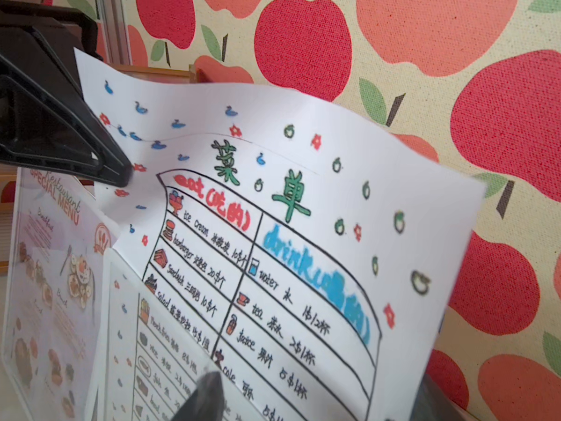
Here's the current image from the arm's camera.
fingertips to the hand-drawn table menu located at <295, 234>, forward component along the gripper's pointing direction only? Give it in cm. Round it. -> 6 centimetres ahead.
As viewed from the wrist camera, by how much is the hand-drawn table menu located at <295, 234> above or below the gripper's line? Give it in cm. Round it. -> Looks like 2 centimetres up.
